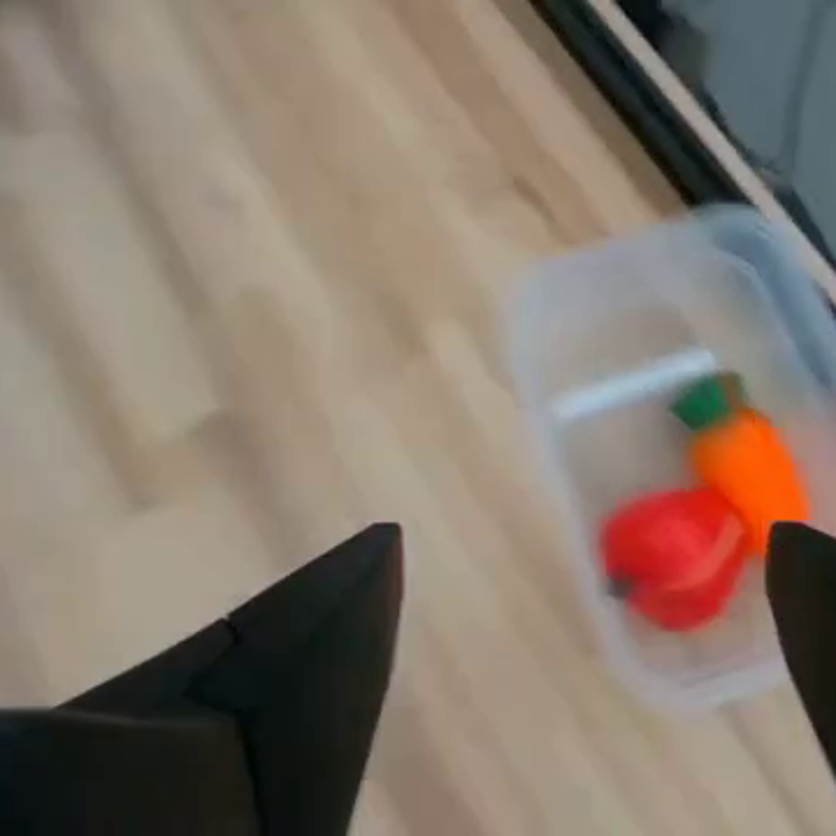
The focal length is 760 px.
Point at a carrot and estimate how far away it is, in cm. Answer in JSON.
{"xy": [741, 456], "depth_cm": 32.3}
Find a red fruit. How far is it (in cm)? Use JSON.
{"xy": [674, 535], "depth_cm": 30.7}
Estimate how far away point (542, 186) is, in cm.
40.5
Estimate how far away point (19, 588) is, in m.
0.353
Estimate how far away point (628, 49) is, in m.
0.406
